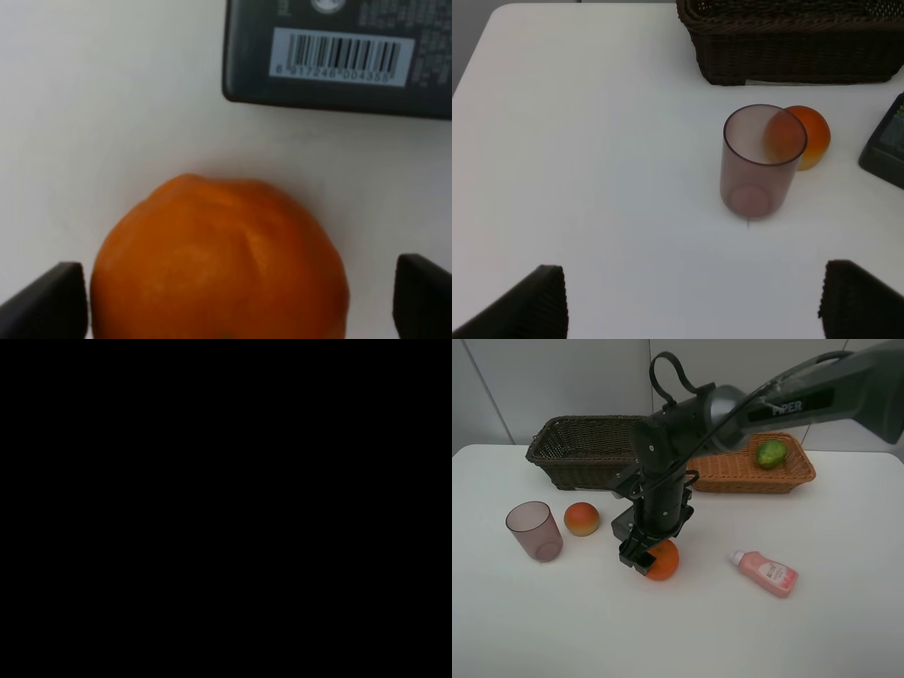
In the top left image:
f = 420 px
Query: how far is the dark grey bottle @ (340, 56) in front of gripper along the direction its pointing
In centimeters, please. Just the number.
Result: 2.4
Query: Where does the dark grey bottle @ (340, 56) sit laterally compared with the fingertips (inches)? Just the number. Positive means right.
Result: 1.1
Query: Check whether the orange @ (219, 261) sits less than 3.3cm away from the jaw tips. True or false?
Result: true
